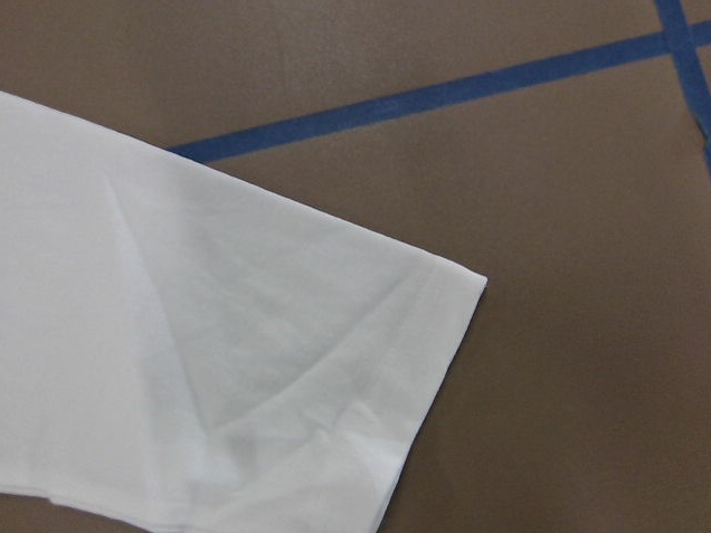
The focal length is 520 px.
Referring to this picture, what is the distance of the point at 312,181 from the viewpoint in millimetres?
211

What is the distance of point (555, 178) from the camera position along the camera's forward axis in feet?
0.674

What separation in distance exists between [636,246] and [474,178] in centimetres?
6.8

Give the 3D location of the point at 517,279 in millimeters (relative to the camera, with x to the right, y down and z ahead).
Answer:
(63, 5, 202)

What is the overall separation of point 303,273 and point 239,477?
8.1 centimetres

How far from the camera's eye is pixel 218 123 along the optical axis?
21.7 centimetres

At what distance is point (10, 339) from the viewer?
0.688 feet

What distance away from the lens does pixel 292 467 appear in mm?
194

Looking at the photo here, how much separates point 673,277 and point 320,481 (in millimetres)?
155

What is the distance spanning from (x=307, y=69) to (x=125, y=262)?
109 mm

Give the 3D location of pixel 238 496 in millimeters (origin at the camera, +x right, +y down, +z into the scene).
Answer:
(-44, 87, 195)

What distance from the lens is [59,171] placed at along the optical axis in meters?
0.217

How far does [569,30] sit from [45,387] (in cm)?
25.7

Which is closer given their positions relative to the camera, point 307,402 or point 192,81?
point 307,402

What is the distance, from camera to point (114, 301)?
0.209 meters

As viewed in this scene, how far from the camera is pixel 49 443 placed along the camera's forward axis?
203 millimetres

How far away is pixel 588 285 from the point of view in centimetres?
20.0

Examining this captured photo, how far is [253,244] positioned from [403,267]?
2.39 inches

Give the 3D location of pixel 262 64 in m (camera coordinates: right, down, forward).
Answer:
(-0.039, -0.086, 0.219)
